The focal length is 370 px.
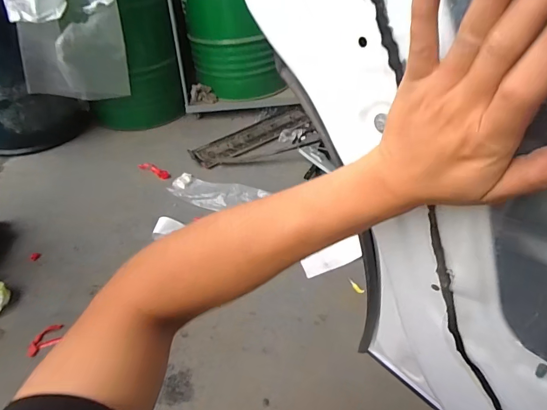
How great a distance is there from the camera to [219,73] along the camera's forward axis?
2.305 m

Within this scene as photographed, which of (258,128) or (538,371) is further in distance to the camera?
(258,128)

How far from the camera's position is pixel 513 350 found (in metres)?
0.324

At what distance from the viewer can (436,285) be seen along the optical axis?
341 mm

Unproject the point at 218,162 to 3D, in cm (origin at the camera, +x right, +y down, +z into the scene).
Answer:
(-25.6, -19.6, 170.8)

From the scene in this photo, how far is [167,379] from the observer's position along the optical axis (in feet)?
3.209

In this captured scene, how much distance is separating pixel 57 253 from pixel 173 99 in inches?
39.11

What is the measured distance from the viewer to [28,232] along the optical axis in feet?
4.500

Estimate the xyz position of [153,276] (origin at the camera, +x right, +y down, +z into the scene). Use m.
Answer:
(-0.093, 0.056, 0.282)

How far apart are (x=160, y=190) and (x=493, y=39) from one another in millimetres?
1556

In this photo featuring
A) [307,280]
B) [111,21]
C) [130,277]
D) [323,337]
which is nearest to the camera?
[130,277]

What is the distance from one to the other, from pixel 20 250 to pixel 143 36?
1.080 meters

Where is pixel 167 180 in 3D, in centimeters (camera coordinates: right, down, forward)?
(-47.9, -11.1, 165.8)

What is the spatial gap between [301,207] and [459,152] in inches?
4.33

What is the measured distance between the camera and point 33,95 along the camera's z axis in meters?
1.739

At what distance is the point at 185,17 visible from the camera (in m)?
2.012

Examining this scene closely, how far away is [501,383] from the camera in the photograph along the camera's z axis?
34.1 cm

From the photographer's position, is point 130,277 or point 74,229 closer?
point 130,277

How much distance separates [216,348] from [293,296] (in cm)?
31.3

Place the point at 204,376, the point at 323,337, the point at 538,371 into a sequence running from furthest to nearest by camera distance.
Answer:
1. the point at 323,337
2. the point at 204,376
3. the point at 538,371

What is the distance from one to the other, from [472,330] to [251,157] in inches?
60.17

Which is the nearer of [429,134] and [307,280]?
[429,134]

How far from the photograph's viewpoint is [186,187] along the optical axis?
161.6 centimetres
